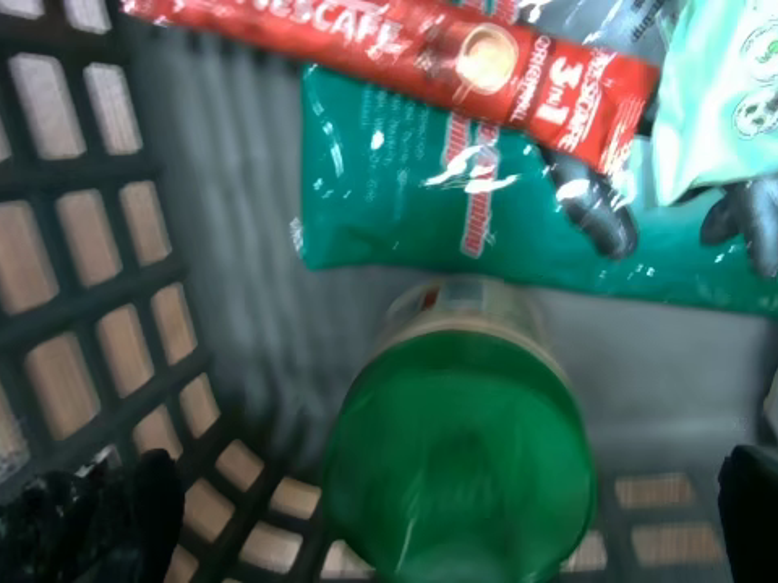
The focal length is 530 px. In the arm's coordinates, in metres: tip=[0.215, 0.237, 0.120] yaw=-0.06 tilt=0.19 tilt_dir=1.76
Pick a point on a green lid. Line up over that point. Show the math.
Green lid: at (461, 476)
Spot straight below the gripper: (454, 417)
Offset right in the image ≈ 0.002 m
Offset up in the image ≈ -0.015 m
Image right, in the arm's axes = (cos(yaw), sin(yaw)) = (cos(-0.06), sin(-0.06)) = (0.998, -0.060)
Image up, in the arm's axes = (-sin(yaw), cos(yaw)) = (0.060, 0.998)
Move = offset right × image right + offset up × image up = 0.002 × (0.998, -0.060) + (-0.015) × (0.060, 0.998) = (0.001, -0.015) m
Goal = tip + move = (0.215, 0.237) + (0.001, -0.015) = (0.216, 0.222) m
Distance to move = √(0.001² + (-0.015)²) = 0.015 m
Lined up before the move (within 0.02 m)? 0.015 < 0.02, so yes
